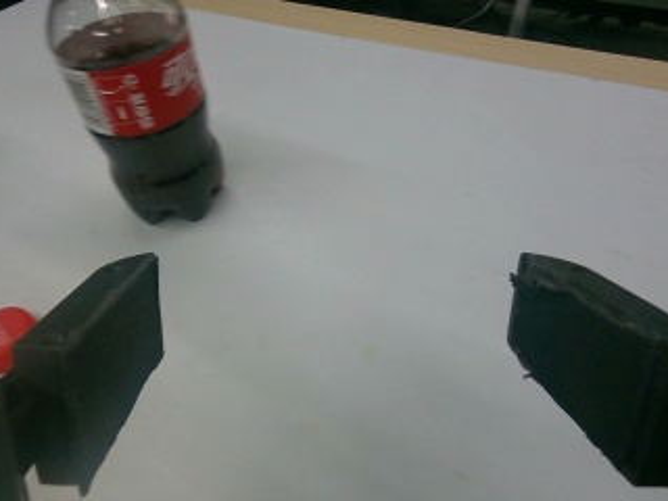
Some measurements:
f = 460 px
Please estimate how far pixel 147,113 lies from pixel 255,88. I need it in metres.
~0.164 m
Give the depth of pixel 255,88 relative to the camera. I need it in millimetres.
Approximately 353 mm.
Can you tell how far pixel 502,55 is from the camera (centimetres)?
39.2 cm.
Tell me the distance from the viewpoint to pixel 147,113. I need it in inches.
Pixel 147,113 sits about 8.0 in away.
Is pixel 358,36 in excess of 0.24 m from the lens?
yes
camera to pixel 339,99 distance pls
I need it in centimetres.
Looks like 33.8 cm.
